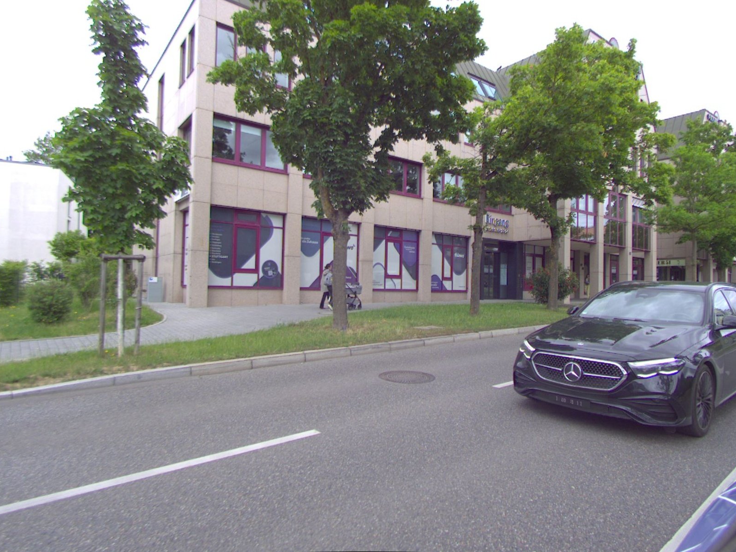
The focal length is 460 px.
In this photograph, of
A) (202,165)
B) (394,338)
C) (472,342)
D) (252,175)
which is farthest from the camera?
(252,175)

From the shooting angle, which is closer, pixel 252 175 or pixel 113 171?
pixel 113 171

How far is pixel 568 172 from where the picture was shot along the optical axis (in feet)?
60.7

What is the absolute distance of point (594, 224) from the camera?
26.7 meters

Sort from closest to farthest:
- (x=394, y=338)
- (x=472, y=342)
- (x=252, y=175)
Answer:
(x=394, y=338)
(x=472, y=342)
(x=252, y=175)

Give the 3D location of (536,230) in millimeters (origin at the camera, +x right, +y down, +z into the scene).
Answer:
(9660, -2533, 26255)

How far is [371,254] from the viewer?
820 inches

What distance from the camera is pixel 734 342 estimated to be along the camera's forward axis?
527 centimetres

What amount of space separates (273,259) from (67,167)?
11.1 m

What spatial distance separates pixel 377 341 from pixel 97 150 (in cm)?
596

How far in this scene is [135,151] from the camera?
7.59 metres

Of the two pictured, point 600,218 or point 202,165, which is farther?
point 600,218

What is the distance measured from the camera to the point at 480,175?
595 inches

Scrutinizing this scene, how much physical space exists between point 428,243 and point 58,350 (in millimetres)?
17020

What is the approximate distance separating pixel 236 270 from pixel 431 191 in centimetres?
1074

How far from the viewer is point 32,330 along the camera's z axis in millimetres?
10818

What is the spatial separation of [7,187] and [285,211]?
2684cm

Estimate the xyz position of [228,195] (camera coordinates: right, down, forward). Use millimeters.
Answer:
(-5205, -2901, 17033)

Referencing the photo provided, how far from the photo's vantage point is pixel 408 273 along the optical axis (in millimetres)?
22700

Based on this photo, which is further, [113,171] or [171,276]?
[171,276]

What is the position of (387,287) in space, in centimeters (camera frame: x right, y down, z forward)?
(91, 54, 2186)

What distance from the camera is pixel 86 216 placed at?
729 centimetres

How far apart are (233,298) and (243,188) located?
13.3ft
